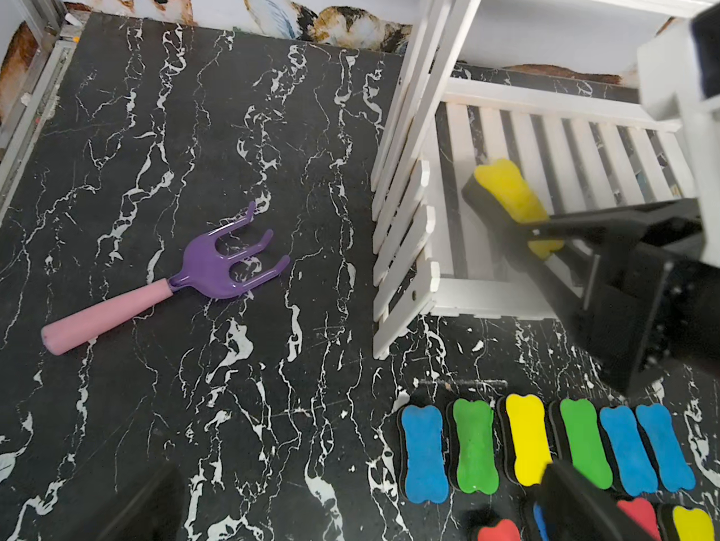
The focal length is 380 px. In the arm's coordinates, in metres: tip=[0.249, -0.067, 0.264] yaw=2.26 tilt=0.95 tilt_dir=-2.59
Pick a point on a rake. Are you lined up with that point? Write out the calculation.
Rake: at (209, 275)
Spot straight below the gripper: (309, 475)
Gap right in the image ≈ -0.104 m
Gap up in the image ≈ 0.161 m
Image right, in the arm's axes = (cos(yaw), sin(yaw)) = (cos(2.26), sin(2.26)) = (-0.636, 0.772)
Image up, in the arm's axes = (-sin(yaw), cos(yaw)) = (-0.772, -0.636)
Move = gap right × image right + gap up × image up = -0.104 × (-0.636, 0.772) + 0.161 × (-0.772, -0.636) = (-0.058, -0.183) m
New position = tip + move = (0.249, -0.067) + (-0.058, -0.183) = (0.191, -0.250) m
Distance to move = √((-0.058)² + (-0.183)²) = 0.192 m
Lined up (within 0.02 m)? 0.192 ≥ 0.02, so no
